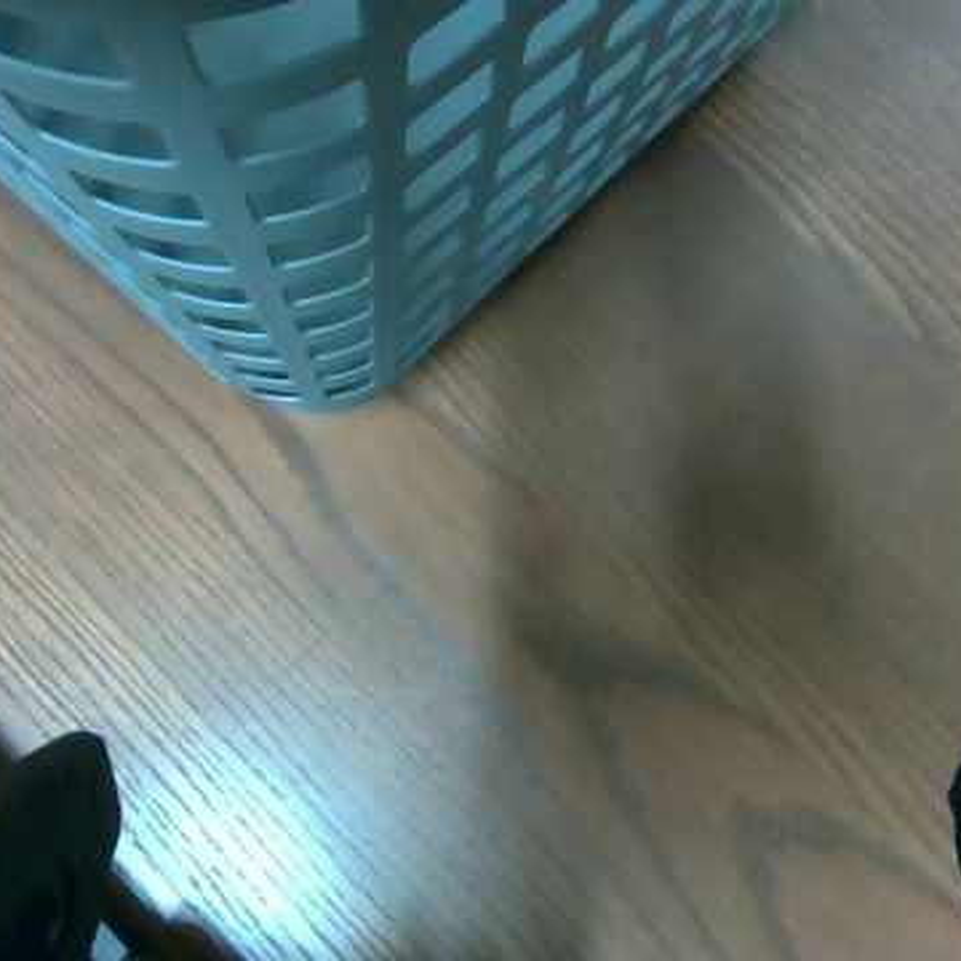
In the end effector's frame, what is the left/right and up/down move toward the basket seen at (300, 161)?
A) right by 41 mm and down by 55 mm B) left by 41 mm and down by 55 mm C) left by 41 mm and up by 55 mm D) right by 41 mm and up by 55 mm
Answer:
C
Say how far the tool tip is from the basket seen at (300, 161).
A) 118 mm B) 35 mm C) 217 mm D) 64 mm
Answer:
A
